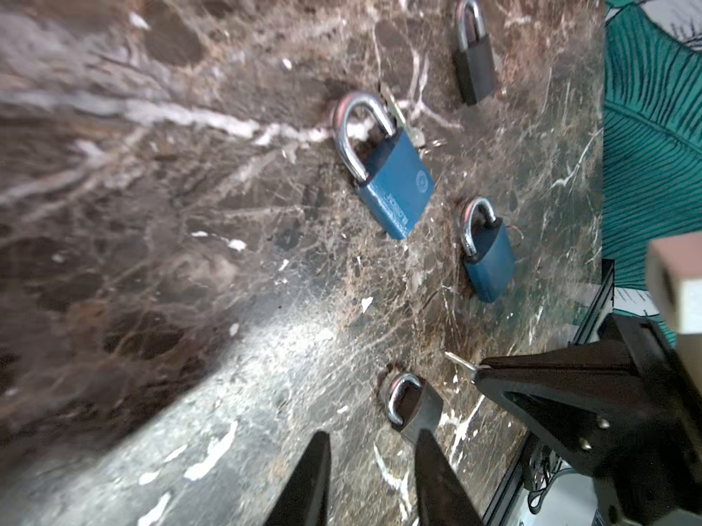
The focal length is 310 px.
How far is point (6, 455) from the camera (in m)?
0.079
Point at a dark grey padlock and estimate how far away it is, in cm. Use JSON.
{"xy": [475, 66], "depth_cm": 18.5}
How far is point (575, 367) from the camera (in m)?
0.177
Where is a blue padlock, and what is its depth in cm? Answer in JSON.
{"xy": [394, 180], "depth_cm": 14.4}
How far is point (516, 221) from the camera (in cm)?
27.2
